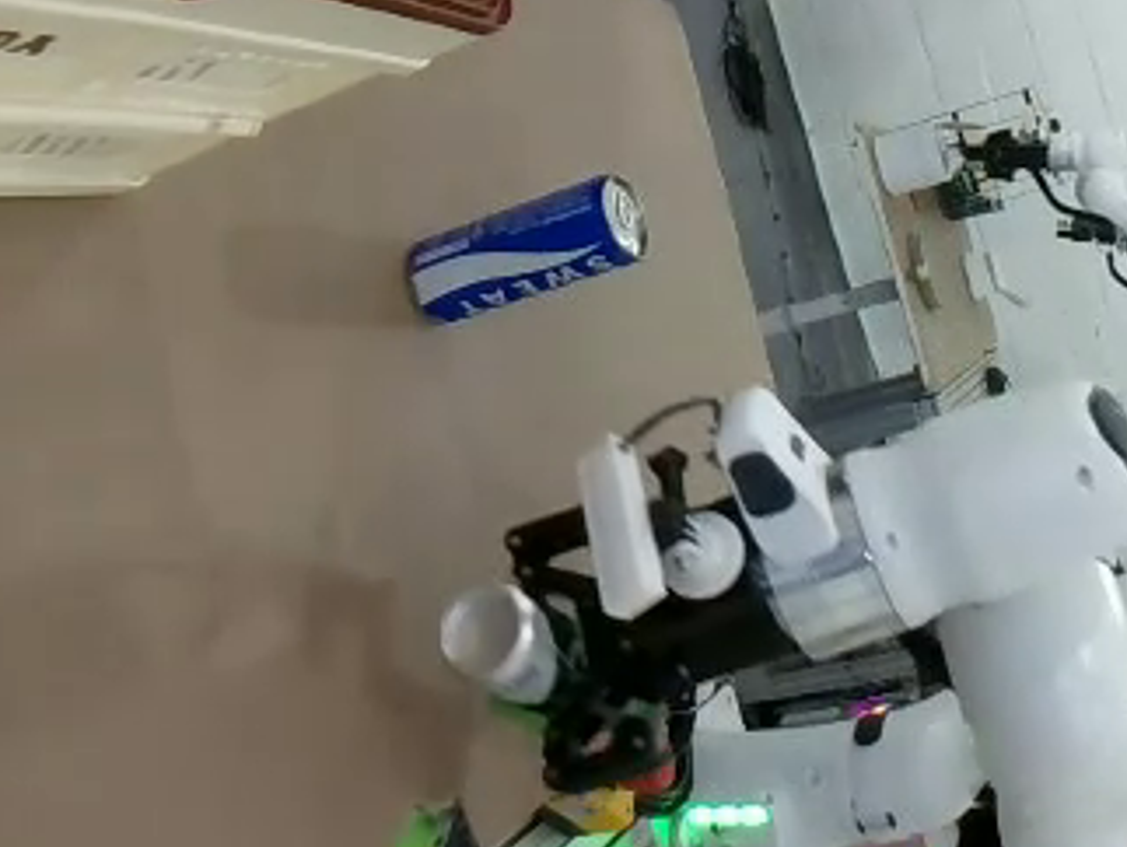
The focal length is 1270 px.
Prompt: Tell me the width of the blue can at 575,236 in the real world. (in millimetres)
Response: about 51 millimetres

